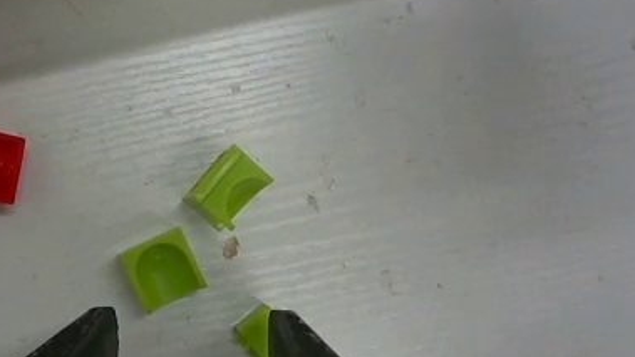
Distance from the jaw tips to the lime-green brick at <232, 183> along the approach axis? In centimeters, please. Roughly 2.6 cm
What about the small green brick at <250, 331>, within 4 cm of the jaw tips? Yes
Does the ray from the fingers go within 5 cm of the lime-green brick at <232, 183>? Yes
